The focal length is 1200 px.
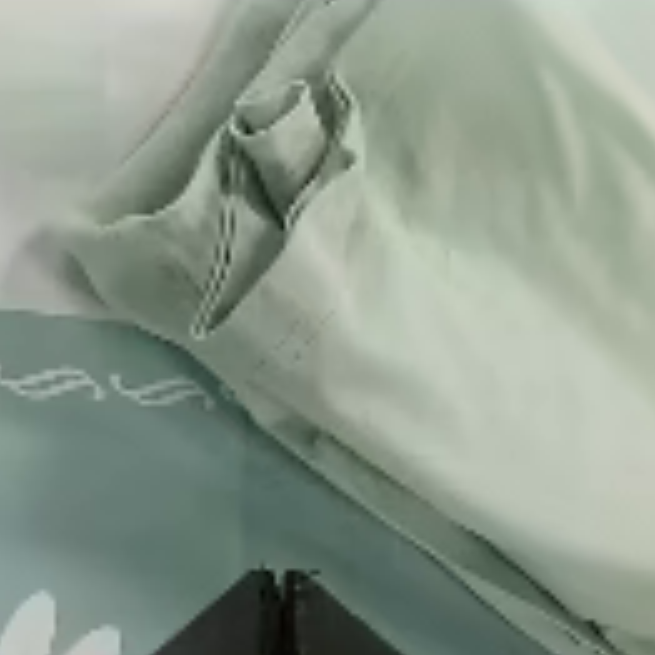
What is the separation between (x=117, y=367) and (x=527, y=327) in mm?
155

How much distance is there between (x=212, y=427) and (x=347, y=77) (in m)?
0.129

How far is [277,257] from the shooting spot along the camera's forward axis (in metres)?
0.364

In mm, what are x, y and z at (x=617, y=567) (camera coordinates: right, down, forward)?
(99, 82, 408)

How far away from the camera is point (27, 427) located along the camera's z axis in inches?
12.54

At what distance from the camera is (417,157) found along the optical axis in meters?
0.414

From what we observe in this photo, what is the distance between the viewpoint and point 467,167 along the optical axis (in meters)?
0.426

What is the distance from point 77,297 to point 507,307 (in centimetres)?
15.7

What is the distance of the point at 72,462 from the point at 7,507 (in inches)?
0.87

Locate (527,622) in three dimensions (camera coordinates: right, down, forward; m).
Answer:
(0.068, 0.100, 0.403)

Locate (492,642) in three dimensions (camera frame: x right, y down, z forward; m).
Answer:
(0.055, 0.104, 0.392)

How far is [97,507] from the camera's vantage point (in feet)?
1.066

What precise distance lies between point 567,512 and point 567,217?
111mm

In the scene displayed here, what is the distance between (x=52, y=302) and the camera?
12.99 inches

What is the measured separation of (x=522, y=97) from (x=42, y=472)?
230 mm

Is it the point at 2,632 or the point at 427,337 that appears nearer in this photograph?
the point at 2,632

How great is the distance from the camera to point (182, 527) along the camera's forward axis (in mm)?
338

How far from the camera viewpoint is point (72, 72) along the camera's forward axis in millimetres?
346

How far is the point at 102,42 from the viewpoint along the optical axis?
354mm
